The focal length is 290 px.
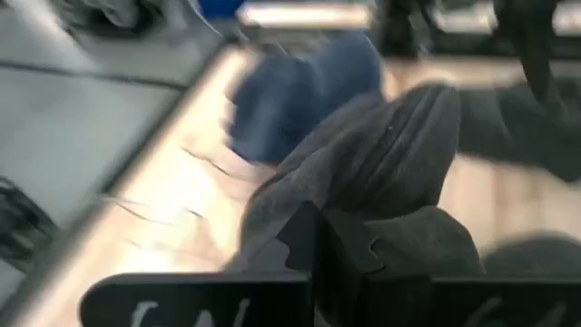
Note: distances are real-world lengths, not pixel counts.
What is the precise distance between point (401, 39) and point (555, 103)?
0.842 feet

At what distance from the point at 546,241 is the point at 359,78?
0.248 m

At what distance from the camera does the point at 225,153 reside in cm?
47.3

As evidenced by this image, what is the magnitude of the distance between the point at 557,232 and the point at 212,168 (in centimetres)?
44.4

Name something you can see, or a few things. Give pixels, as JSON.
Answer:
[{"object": "dark grey hat", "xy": [418, 238]}]

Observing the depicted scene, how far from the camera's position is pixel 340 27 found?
0.623m

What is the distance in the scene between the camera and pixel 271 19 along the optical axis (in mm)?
700

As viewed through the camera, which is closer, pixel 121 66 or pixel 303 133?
pixel 303 133

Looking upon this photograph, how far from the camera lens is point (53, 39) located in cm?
299.8

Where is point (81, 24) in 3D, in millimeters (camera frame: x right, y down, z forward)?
(-2053, -1369, 2819)

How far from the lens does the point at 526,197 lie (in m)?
0.350

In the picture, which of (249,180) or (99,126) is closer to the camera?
(249,180)

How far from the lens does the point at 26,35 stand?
3133 millimetres

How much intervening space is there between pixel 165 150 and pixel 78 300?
24.3 cm

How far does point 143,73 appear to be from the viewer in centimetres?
234.6

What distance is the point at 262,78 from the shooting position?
0.334 m

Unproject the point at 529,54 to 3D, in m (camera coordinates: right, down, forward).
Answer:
(0.190, -0.090, 0.234)

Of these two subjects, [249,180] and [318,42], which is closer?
[249,180]
